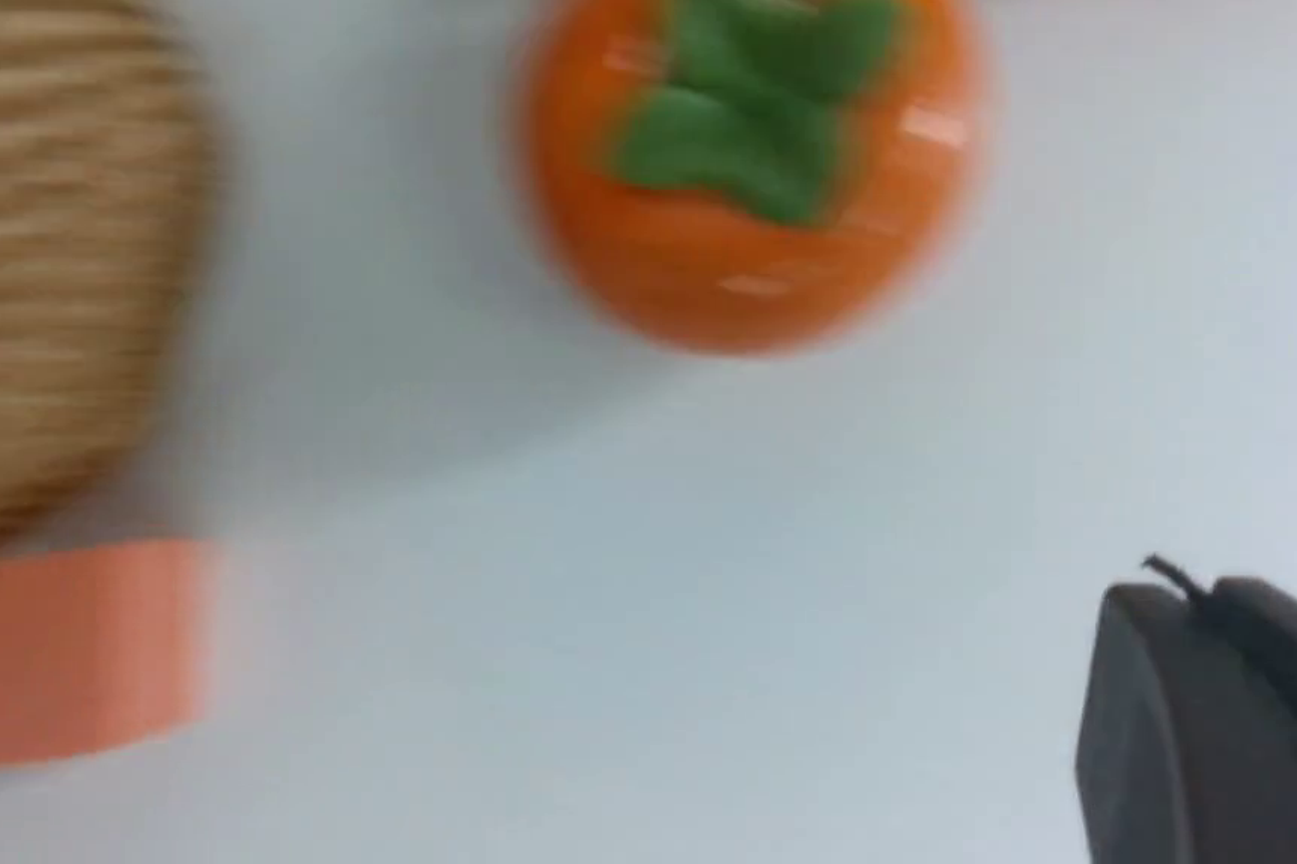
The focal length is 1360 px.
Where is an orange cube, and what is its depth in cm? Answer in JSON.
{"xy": [65, 632], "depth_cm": 23.3}
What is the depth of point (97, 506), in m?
0.279
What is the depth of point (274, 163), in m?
0.295
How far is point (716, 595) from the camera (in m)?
0.272
